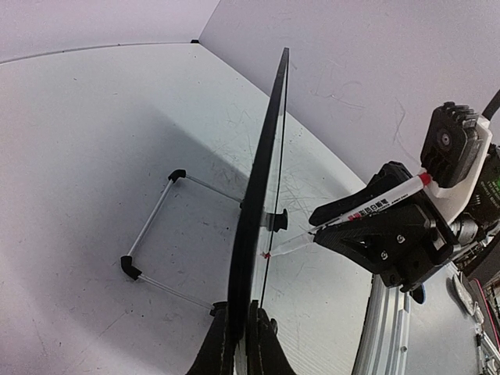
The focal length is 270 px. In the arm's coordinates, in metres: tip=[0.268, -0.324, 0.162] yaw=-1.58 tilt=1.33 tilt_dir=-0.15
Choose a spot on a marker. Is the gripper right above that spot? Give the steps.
Marker: pixel (417, 183)
Going straight down, the gripper lands at: (153, 362)
Gap right in the picture ≈ 0.103 m
Gap up in the picture ≈ 0.079 m
Picture right, in the arm's axes = (cos(yaw), sin(yaw)) = (cos(-1.58), sin(-1.58)) = (-0.009, -1.000)
Picture up, in the arm's axes = (-sin(yaw), cos(yaw)) = (1.000, -0.009)
Move = gap right × picture right + gap up × picture up = 0.103 × (-0.009, -1.000) + 0.079 × (1.000, -0.009) = (0.078, -0.104) m
New position = tip + move = (0.268, -0.324) + (0.078, -0.104) = (0.346, -0.428) m
Length of the move = √(0.078² + (-0.104)²) = 0.130 m
Lined up (within 0.02 m)? 0.130 ≥ 0.02, so no
